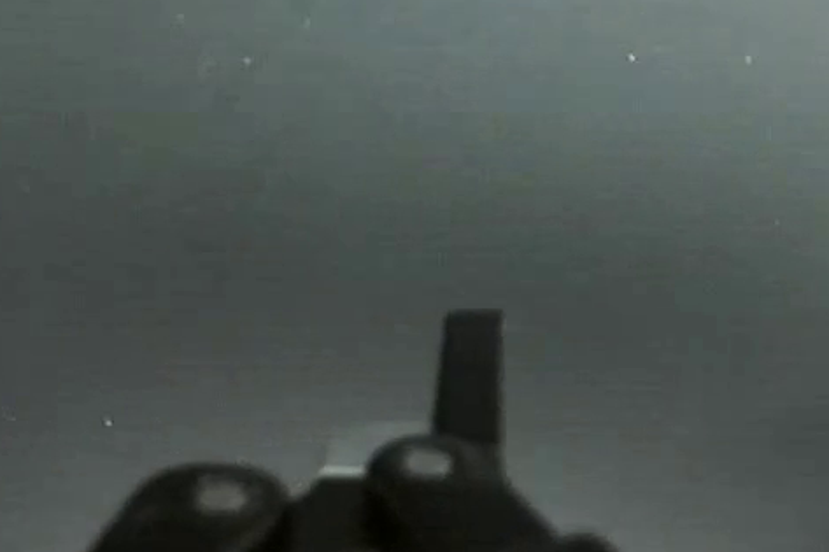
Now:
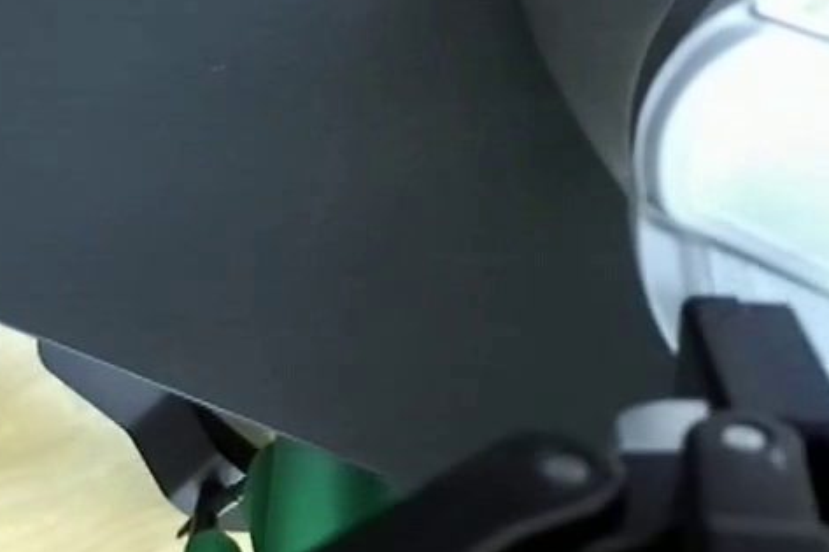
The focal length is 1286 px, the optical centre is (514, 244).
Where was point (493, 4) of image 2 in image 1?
out of view
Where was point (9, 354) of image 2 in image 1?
out of view
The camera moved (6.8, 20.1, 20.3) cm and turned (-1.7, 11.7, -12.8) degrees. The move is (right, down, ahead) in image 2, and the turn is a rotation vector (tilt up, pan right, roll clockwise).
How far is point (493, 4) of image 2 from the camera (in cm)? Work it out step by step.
In image 1: out of view, so can't triangulate
Depth by eye ≈ 40.6 cm
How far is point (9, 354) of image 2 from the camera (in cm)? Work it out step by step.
In image 1: out of view, so can't triangulate
Depth by eye ≈ 128.3 cm
